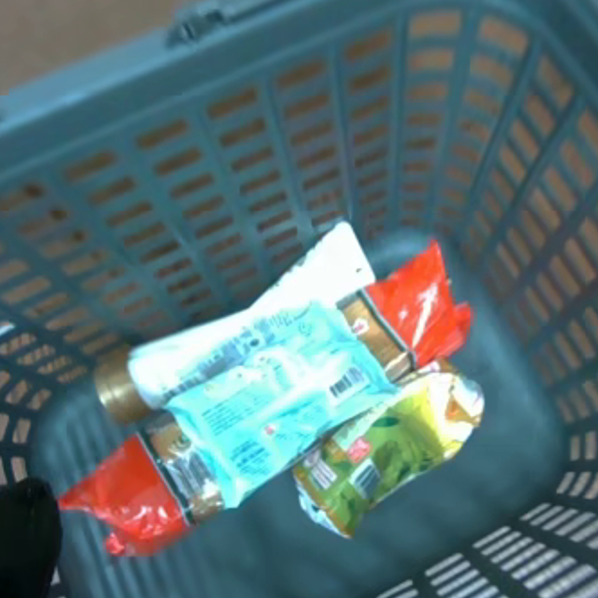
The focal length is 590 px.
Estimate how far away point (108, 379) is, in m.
0.397
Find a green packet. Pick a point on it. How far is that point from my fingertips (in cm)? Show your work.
Where the fingertips would meet: at (351, 513), depth ≈ 9.5 cm
Green packet: at (409, 433), depth ≈ 38.6 cm
Ahead = object depth - fingertip depth = 38.6 - 9.5 = 29.1 cm
Right of the fingertips ≈ 3.5 cm
Down from the fingertips ≈ 5.0 cm
Total distance = sqrt(ahead^2 + right^2 + down^2) = sqrt(29.1^2 + 3.5^2 + 5.0^2) = 29.7 cm
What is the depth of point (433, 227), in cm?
45.8
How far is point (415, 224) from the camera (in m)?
0.456
